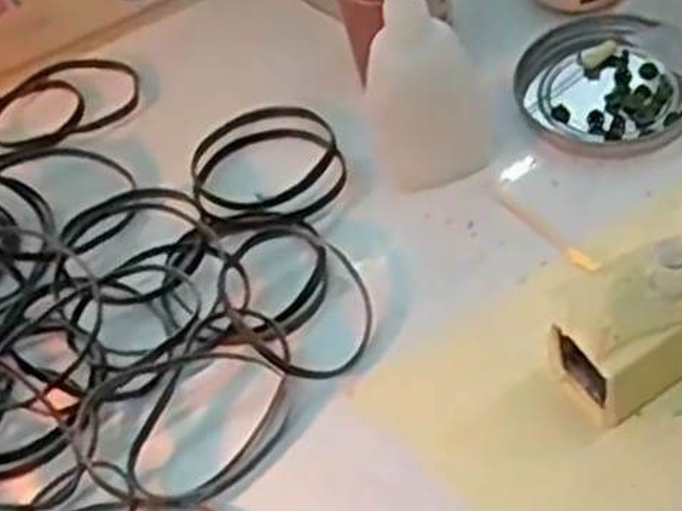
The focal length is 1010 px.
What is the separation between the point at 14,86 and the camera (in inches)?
20.12

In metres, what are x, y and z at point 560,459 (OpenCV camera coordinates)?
(0.072, 0.067, 0.325)

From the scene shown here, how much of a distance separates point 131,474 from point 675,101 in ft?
0.846

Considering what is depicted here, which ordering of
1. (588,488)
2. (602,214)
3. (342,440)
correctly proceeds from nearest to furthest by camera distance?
(588,488)
(342,440)
(602,214)

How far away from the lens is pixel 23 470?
0.371m

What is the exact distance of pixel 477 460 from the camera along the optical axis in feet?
1.092

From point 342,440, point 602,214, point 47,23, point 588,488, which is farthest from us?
point 47,23

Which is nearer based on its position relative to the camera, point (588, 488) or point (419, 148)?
point (588, 488)

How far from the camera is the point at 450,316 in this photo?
1.223 feet

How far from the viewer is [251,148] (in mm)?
447

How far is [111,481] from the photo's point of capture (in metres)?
0.346

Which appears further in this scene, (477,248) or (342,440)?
(477,248)

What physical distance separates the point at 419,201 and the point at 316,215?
0.041 meters

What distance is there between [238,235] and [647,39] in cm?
19.5

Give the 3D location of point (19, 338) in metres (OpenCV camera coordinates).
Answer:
(-0.118, 0.032, 0.408)

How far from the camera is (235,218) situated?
1.355 feet

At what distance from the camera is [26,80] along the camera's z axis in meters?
0.505

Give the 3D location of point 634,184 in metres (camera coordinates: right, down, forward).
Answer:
(0.116, -0.029, 0.393)

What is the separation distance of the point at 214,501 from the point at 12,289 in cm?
12.8

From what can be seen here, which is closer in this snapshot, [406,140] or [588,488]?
[588,488]

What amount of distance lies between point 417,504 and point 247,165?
17.5 centimetres

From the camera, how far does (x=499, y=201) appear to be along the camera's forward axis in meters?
0.401
